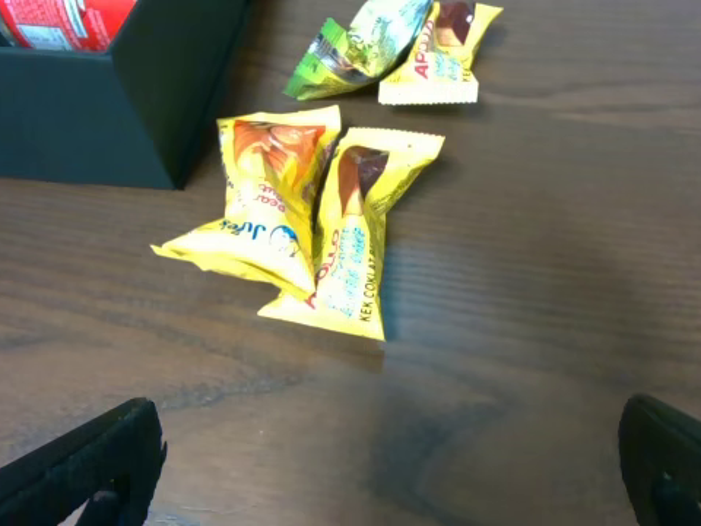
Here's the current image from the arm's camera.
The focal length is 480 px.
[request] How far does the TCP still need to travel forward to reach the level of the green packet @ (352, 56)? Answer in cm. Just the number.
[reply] 20.9
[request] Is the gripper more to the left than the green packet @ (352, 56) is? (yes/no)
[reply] no
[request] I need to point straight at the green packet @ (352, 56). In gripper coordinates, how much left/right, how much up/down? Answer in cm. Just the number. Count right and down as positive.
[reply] [-1.8, -6.6]
